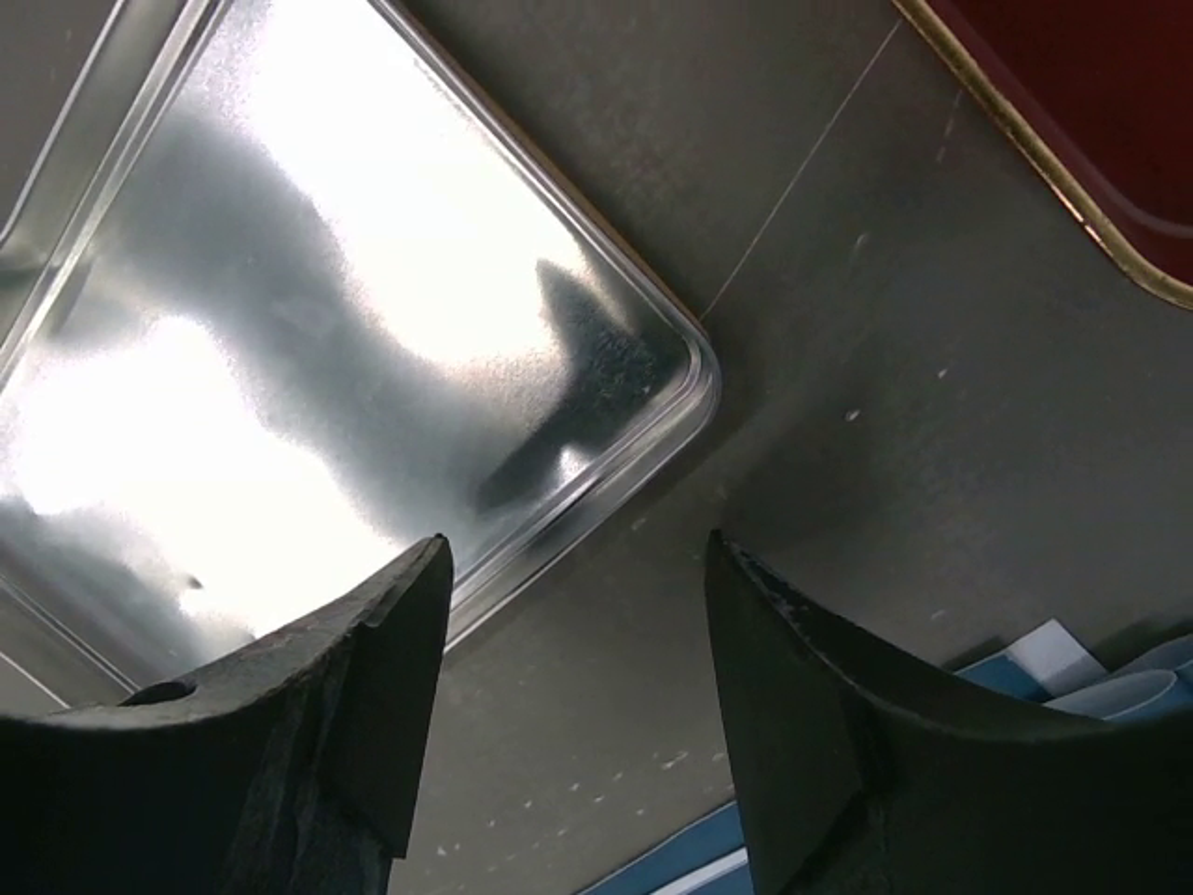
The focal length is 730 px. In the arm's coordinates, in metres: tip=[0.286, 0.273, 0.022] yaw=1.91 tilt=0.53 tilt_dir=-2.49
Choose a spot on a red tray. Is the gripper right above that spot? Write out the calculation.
Red tray: at (1087, 79)
Going straight down, the gripper lands at: (585, 533)
Offset right in the picture ≈ 0.076 m
Offset up in the picture ≈ 0.087 m
Picture right, in the arm's axes = (cos(yaw), sin(yaw)) = (cos(1.91), sin(1.91)) = (-0.333, 0.943)
Picture up, in the arm's axes = (-sin(yaw), cos(yaw)) = (-0.943, -0.333)
Move = offset right * picture right + offset up * picture up = 0.076 * (-0.333, 0.943) + 0.087 * (-0.943, -0.333) = (-0.107, 0.043) m
Target = tip + move = (0.286, 0.273) + (-0.107, 0.043) = (0.179, 0.316) m
Length of the move = sqrt((-0.107)^2 + 0.043^2) = 0.115 m
Lined up (within 0.02 m)? 0.115 >= 0.02, so no
